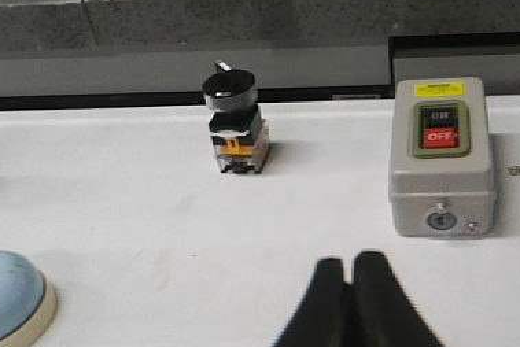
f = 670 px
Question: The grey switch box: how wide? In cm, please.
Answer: 5.6 cm

